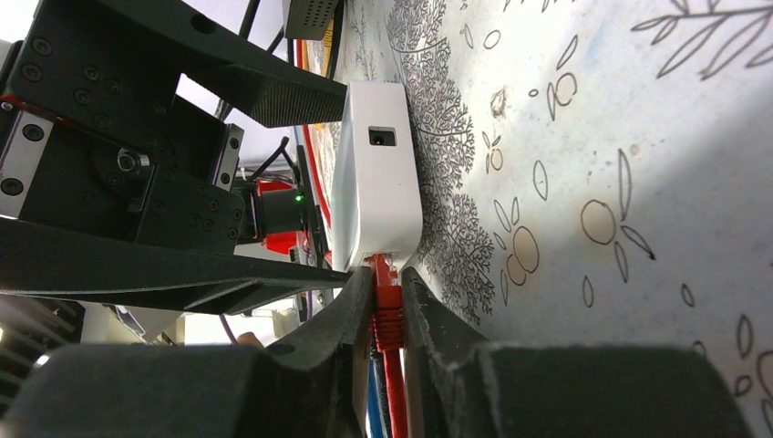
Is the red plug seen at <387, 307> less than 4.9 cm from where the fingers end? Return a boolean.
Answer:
true
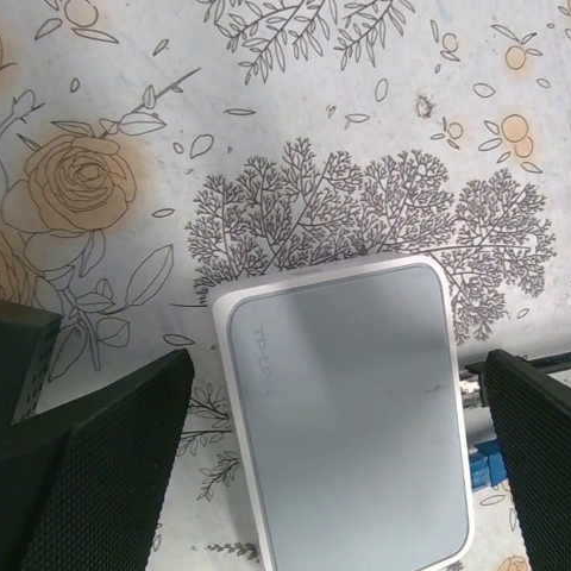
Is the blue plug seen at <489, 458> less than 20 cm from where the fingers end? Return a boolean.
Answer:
true
